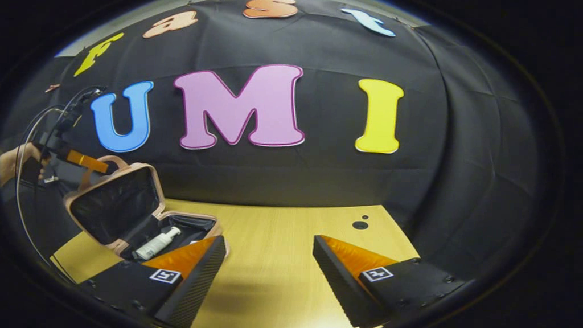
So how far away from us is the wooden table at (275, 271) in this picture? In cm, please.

35.3 centimetres

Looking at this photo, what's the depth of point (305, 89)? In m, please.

0.441 metres

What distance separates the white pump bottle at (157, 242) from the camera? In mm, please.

320 millimetres

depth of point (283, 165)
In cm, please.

54.6 centimetres

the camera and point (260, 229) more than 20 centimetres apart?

yes

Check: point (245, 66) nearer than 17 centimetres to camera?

no

